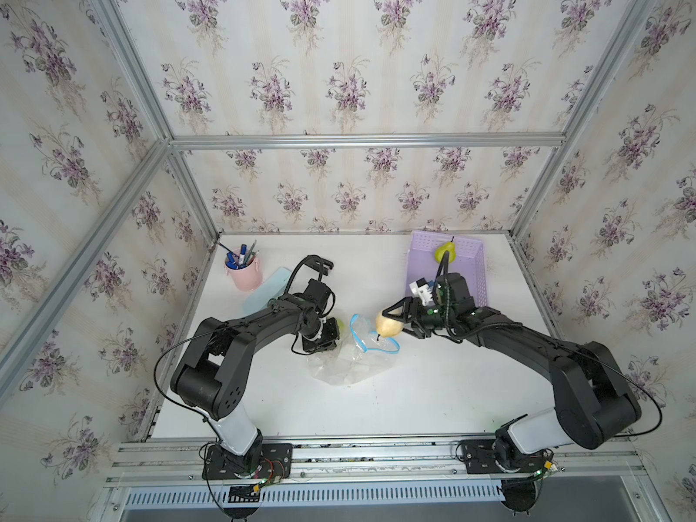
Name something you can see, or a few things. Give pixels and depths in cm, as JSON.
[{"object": "blue pen", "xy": [243, 247], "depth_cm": 101.7}, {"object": "aluminium base rail", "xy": [599, 471], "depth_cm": 74.2}, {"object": "pink pen cup", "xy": [248, 277], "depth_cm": 102.8}]
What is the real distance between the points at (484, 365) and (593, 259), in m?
0.43
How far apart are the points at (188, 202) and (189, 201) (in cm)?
0.6
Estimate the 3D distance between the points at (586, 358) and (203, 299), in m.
1.03
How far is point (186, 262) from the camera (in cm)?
109.5
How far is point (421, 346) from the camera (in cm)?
83.0
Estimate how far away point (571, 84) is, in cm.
87.1
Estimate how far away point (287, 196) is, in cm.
114.3
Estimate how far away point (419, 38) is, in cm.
79.9
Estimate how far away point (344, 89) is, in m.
0.89
